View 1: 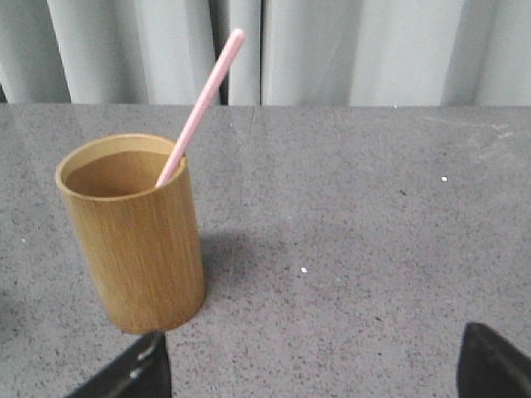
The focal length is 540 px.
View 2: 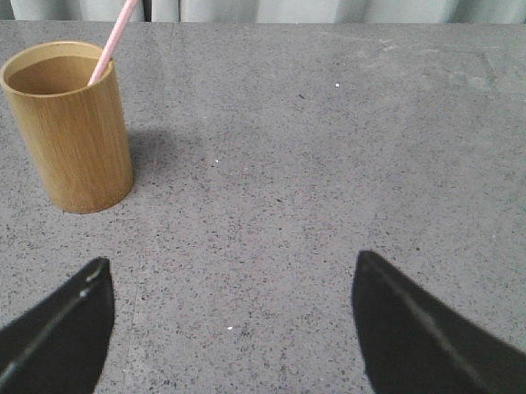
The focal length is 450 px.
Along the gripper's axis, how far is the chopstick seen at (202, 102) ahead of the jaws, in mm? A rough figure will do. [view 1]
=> 248 mm
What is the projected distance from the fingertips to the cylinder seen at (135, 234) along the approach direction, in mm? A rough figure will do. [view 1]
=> 220 mm
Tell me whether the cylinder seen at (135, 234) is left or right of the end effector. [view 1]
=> left
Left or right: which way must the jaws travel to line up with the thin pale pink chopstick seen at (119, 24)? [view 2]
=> left
